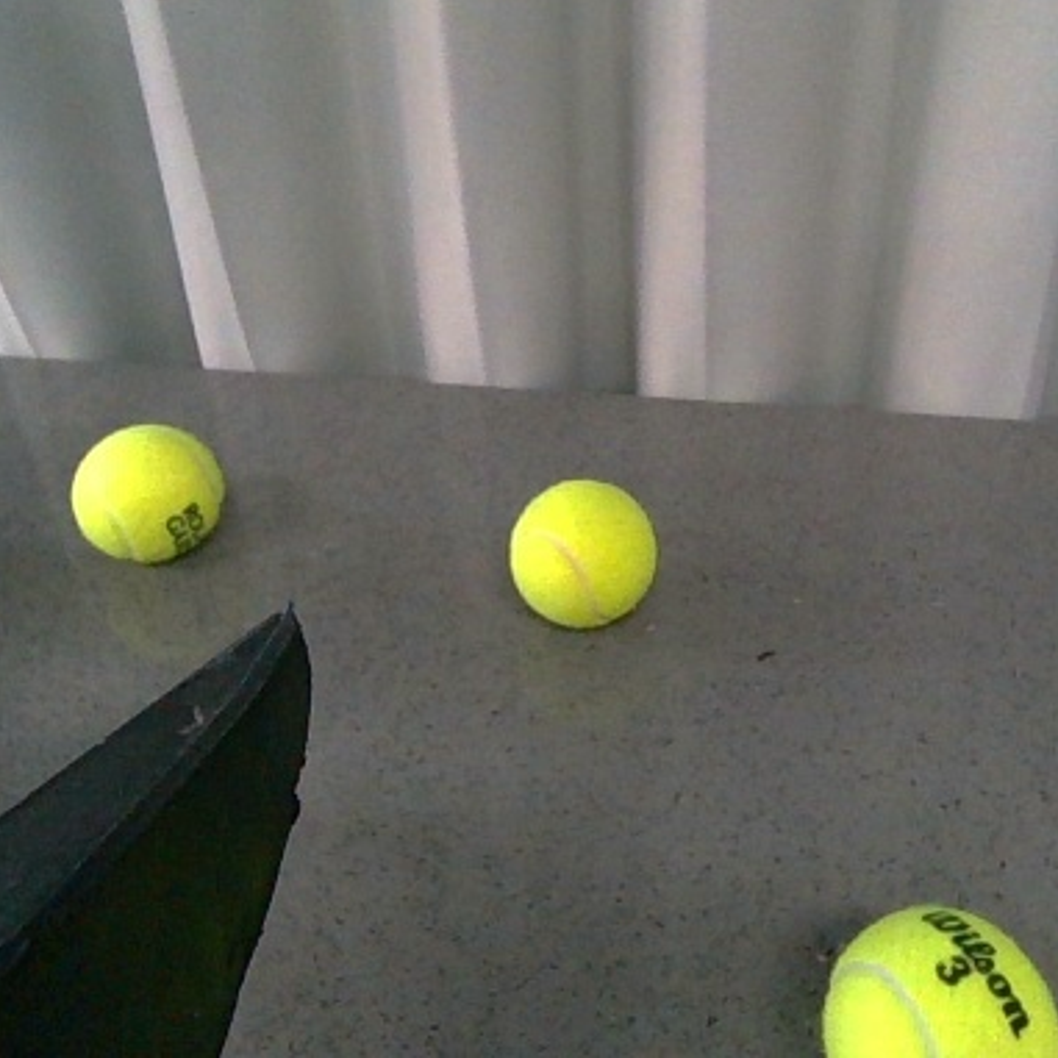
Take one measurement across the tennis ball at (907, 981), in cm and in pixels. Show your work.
Real size ≈ 6.0 cm
Edges: (831, 981), (1042, 981)
Size in the image = 1042 - 831 = 211 px
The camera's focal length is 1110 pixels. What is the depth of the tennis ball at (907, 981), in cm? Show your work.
Distance from the camera = focal length · real size / size in the image = 1110 · 6.0 / 211 = 31.6 cm
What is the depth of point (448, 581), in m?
0.553
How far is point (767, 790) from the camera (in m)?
0.441
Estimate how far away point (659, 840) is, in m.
0.419
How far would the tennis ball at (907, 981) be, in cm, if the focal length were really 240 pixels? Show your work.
Distance from the camera = focal length · real size / size in the image = 240 · 6.0 / 211 = 6.8 cm
